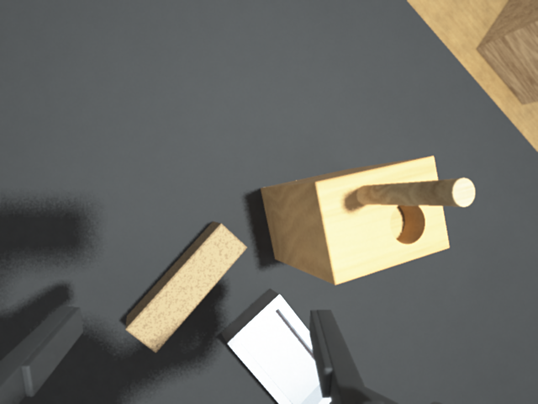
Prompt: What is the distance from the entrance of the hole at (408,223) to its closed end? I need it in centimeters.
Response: 1.4cm

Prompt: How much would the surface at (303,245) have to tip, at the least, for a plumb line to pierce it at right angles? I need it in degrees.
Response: 90 deg

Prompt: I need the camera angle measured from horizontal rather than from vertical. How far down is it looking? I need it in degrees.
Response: 71 deg

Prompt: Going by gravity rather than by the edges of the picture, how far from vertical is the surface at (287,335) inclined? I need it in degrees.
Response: 90 deg

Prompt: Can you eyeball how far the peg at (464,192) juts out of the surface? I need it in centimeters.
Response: 5.2cm

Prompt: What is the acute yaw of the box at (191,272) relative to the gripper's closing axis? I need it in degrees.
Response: 48 deg

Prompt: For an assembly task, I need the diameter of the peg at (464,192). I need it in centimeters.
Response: 0.8cm

